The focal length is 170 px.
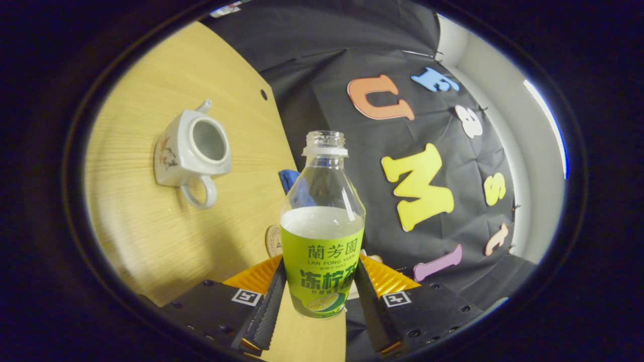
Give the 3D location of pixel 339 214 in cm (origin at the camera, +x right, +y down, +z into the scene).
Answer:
(1.0, 2.0, 9.4)

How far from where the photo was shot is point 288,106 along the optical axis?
668mm

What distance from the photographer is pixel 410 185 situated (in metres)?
0.623

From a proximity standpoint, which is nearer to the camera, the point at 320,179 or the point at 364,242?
the point at 320,179

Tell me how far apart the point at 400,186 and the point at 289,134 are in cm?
53.8

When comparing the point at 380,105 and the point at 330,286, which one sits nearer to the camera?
the point at 330,286

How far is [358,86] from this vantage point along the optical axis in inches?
25.96

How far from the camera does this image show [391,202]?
2.045ft

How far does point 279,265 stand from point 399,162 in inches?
26.17

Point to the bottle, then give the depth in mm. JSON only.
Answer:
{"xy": [323, 226], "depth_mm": 90}

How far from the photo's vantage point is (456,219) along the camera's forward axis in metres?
0.581

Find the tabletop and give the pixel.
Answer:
(151,241)

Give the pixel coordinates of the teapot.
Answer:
(191, 151)

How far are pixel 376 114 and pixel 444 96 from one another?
0.596 metres

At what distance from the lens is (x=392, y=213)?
2.026 feet

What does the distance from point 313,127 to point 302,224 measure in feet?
2.097

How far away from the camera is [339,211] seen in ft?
0.313

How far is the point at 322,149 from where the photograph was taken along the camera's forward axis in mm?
100

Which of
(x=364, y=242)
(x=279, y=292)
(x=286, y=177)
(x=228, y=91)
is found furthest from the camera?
(x=364, y=242)

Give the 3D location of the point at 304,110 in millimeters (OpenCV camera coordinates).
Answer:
(-87, -383, 662)
